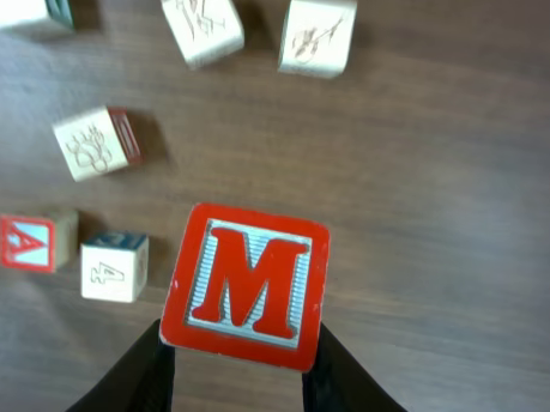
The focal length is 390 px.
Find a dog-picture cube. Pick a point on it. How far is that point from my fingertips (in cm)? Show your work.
Where the fingertips would meet: at (237, 338), depth: about 9.5 cm
Dog-picture cube: at (318, 30), depth: about 17.8 cm
Ahead = object depth - fingertip depth = 17.8 - 9.5 = 8.3 cm
Right of the fingertips: about 3.7 cm
Down from the fingertips: about -11.1 cm
Total distance = sqrt(ahead^2 + right^2 + down^2) = sqrt(8.3^2 + 3.7^2 + (-11.1)^2) = 14.3 cm
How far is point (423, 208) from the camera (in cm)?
22.5
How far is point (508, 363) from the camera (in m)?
0.244
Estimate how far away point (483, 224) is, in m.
0.226
